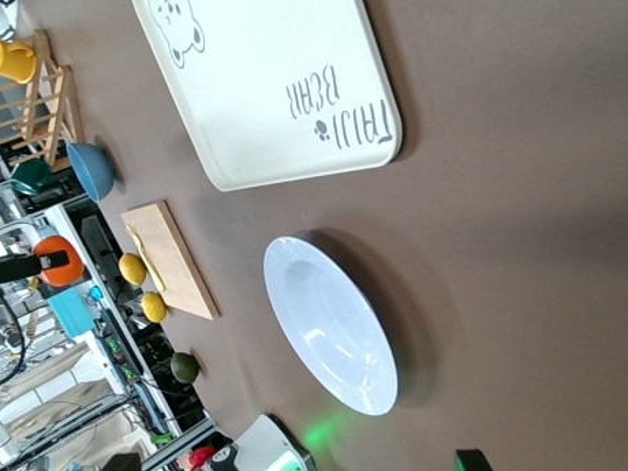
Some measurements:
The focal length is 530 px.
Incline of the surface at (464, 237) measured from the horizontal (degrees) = 0
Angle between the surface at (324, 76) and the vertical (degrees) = 90
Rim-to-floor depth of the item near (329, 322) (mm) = 26
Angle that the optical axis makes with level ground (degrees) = 28
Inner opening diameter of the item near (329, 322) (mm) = 194
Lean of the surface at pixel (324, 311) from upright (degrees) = 83
